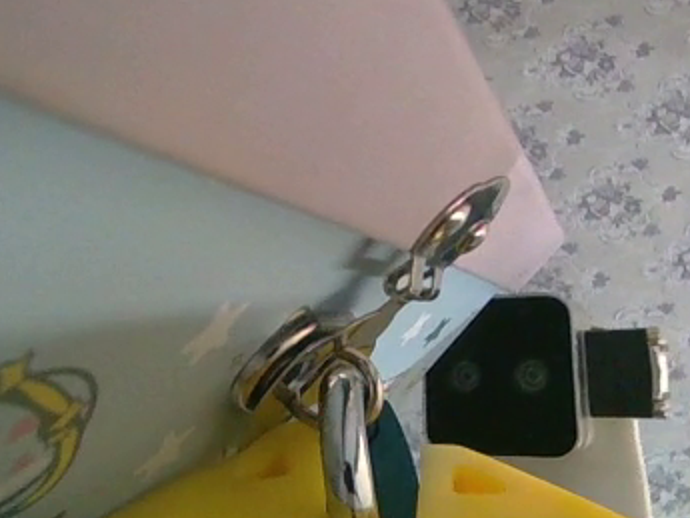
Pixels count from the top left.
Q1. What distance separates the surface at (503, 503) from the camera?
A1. About 76 millimeters.

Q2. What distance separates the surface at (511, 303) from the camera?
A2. About 212 millimeters.

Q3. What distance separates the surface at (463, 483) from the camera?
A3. About 81 millimeters.

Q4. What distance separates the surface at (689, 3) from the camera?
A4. About 593 millimeters.

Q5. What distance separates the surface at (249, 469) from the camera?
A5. About 84 millimeters.

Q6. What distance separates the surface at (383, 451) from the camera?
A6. About 86 millimeters.

